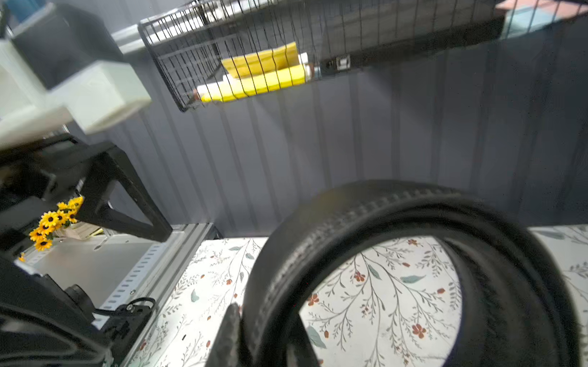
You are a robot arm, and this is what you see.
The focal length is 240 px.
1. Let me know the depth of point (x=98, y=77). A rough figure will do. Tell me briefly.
98 millimetres from the camera.
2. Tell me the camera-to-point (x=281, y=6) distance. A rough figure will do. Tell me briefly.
Around 334 millimetres.
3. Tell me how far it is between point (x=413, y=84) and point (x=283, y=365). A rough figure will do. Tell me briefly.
I get 393 millimetres.
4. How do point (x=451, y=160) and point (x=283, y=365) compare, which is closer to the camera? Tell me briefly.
Point (x=283, y=365) is nearer the lens.
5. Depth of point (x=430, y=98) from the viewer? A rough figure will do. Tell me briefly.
It's roughly 375 millimetres from the lens.
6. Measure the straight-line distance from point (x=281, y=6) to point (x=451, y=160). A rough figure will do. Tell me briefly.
Roughly 334 millimetres.
